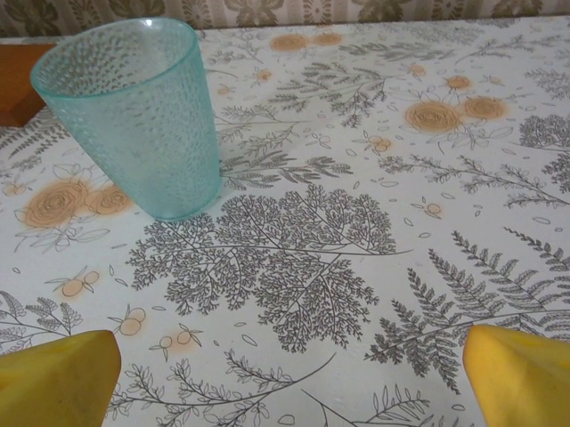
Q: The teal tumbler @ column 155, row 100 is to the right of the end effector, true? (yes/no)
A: no
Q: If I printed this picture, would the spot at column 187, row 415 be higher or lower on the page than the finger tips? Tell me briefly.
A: In the picture, the spot at column 187, row 415 appears lower than the finger tips.
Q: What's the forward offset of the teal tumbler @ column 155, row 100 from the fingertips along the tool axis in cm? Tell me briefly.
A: Roughly 8.4 cm ahead of the tips.
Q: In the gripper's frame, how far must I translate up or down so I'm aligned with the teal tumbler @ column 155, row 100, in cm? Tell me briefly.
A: You'd move 5.3 cm up.
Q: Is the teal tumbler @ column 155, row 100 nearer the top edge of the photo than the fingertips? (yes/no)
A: Yes.
